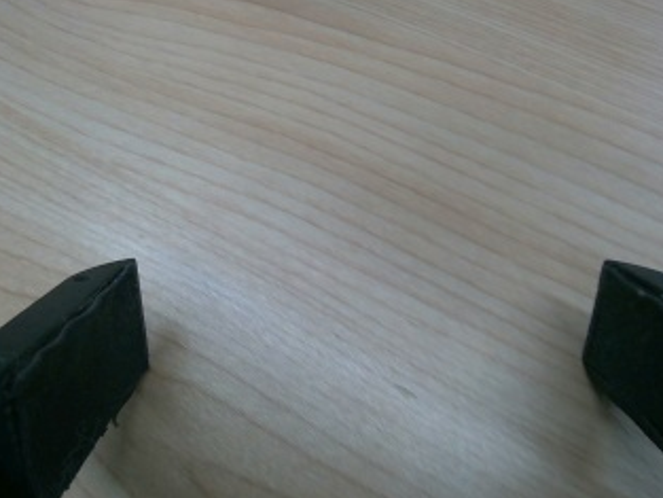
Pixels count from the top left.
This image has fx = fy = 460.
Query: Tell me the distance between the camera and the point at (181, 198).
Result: The photo places the point at (181, 198) at a depth of 11.2 cm.
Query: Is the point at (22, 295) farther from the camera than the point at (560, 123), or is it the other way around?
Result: From the camera's viewpoint, the farther of the point at (22, 295) and the point at (560, 123) is the point at (560, 123).
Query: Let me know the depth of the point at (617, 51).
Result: Along the camera's viewing axis, the point at (617, 51) is 13.7 cm out.
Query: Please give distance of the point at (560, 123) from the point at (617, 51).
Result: The distance separating the point at (560, 123) and the point at (617, 51) is roughly 3.6 cm.
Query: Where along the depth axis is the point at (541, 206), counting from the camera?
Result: In camera coordinates, the point at (541, 206) has a depth of 11.2 cm.
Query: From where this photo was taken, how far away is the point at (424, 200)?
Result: The camera depth at the point at (424, 200) is 11.3 cm.
